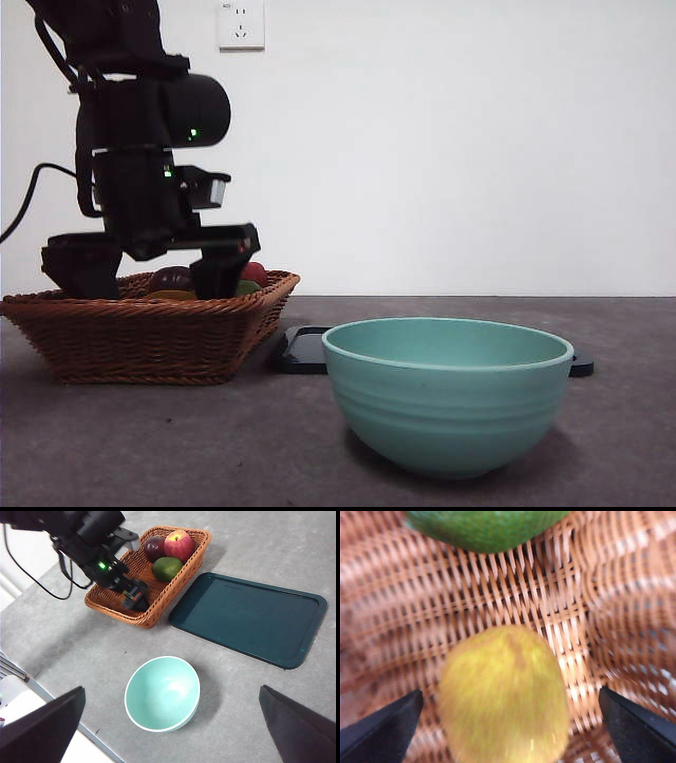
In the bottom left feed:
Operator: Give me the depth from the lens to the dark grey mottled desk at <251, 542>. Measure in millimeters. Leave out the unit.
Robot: 578
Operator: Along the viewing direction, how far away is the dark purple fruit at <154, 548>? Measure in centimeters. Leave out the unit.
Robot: 56.5
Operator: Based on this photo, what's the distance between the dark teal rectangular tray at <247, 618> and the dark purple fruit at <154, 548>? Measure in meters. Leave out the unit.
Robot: 0.278
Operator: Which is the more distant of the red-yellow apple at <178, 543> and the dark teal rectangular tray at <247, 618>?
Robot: red-yellow apple
